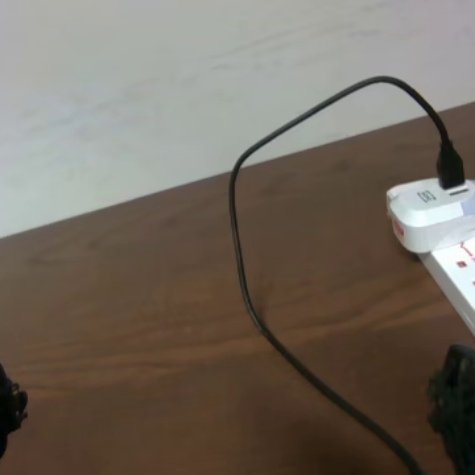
The white adapter seen at x=438, y=217 sits on which side of the fingers, left or right? -> That's right.
How far should I advance the hand so its fingertips are level with the white adapter seen at x=438, y=217? -> Roughly 8.2 inches ahead of the tips.
